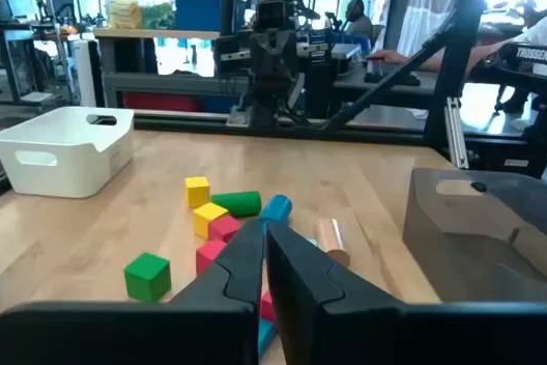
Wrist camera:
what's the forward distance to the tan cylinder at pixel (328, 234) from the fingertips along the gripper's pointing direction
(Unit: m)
0.218
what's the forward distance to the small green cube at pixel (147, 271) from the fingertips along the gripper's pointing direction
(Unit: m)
0.152
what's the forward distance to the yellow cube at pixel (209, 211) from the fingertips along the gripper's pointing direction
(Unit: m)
0.256
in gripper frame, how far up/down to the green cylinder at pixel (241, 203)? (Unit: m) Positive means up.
-0.115
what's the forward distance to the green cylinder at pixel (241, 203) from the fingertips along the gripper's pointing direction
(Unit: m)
0.292
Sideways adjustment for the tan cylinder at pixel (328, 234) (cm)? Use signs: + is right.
+9.2
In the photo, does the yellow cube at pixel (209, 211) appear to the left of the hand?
yes
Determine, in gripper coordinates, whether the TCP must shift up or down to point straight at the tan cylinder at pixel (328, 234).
down
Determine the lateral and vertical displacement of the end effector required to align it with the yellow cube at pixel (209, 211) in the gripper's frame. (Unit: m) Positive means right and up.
[-0.036, -0.108]
